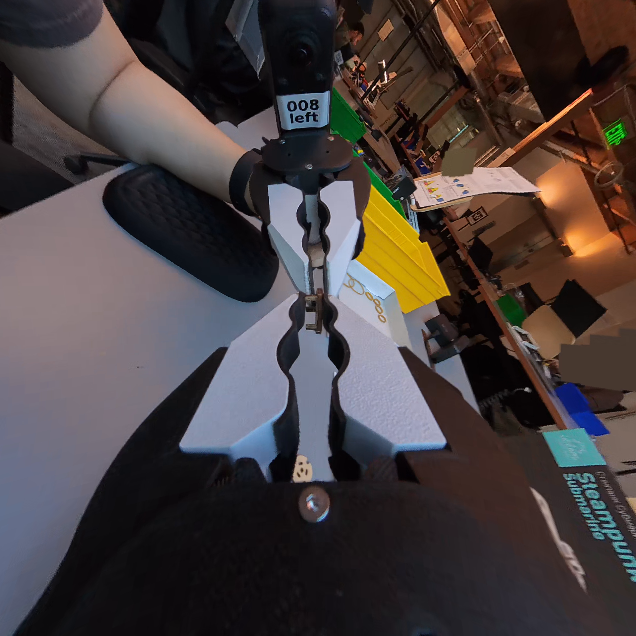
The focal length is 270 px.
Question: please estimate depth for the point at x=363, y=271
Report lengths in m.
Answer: 0.516 m

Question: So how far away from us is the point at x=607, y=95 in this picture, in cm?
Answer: 368.9 cm

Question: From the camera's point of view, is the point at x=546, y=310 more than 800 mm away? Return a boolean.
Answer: true

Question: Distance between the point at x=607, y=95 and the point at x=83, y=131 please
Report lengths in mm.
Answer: 6158 mm

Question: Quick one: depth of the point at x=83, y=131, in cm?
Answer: 28.6 cm

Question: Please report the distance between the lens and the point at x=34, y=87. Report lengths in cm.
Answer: 25.0 cm

